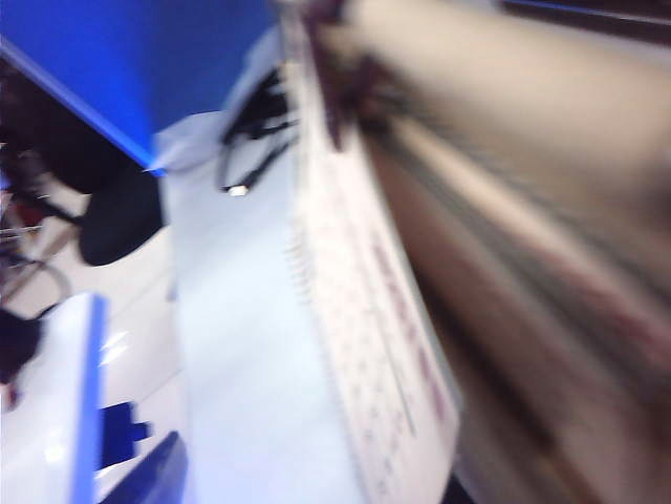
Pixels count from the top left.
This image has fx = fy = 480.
(1) Determine whether the surface at (99, 215) is positioned at a distance of less than 110 cm from the camera. True or false?
Solution: false
(2) Tell me the distance between the camera and the surface at (604, 403). In centimeters, please.
Solution: Depth: 16.0 cm.
(3) Let me know the depth of the surface at (544, 379). In centimeters, please.
Solution: About 17.4 cm from the camera.
(4) dist the surface at (522, 406) to the surface at (544, 379), in centimeters?
Solution: That's roughly 1.3 cm.
(5) What depth would a depth sensor at the camera report for the surface at (43, 65), in centimeters?
Solution: 44.6 cm or so.
(6) Say which is more distant from the camera: the surface at (522, 406) or the surface at (187, 372).
Solution: Farther: the surface at (187, 372)
(7) For this image, determine the depth of the surface at (351, 471). In centimeters, please.
Solution: I'd estimate 20.6 cm.
